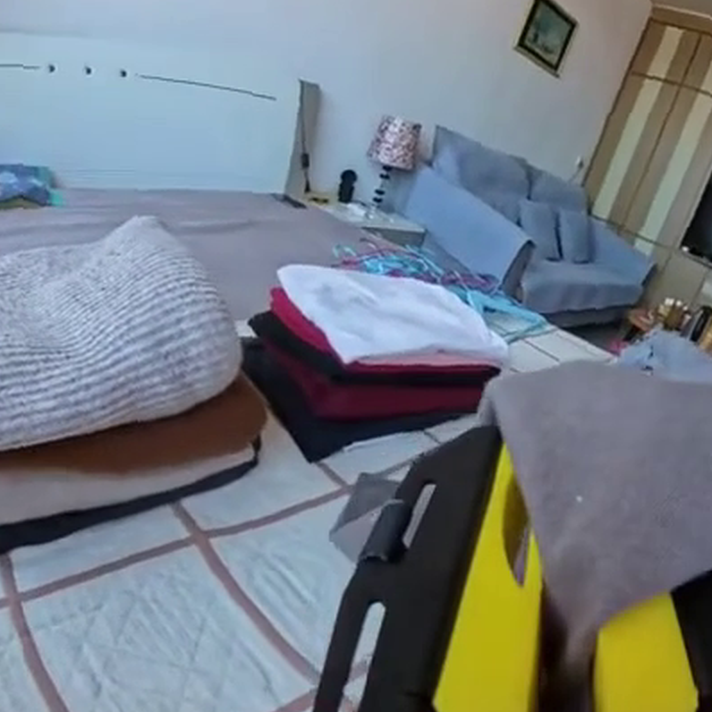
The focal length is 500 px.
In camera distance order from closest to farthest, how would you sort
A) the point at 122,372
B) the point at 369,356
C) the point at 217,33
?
1. the point at 122,372
2. the point at 369,356
3. the point at 217,33

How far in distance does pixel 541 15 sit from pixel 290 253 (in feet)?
10.368

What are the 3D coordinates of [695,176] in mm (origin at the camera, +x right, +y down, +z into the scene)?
(3006, -1822, 3813)

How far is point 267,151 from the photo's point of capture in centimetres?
261.5

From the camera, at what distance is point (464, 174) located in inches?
123.63

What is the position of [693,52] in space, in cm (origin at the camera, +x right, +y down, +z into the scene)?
(293.1, -313.2, 365.0)

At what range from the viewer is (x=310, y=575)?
531mm

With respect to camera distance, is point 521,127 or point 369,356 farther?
point 521,127

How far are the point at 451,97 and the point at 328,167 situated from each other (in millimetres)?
1057

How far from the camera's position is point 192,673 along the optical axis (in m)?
0.402

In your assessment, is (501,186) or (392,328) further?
(501,186)

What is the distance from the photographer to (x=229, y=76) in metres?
2.346

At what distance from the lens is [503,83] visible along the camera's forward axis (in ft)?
11.249

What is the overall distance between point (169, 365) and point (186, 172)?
86.23 inches

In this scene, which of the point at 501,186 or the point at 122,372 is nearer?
the point at 122,372

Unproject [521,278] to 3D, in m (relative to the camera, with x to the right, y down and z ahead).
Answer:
(0.914, -0.456, 2.740)

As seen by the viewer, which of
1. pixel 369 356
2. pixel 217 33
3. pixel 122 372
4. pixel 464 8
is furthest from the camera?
pixel 464 8

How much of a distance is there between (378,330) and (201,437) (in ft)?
0.995

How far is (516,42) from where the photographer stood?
3.287 metres

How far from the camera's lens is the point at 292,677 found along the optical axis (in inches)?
16.27

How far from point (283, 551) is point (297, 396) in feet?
0.907

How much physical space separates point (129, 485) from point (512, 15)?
12.762 feet

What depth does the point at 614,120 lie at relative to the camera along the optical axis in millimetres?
4349
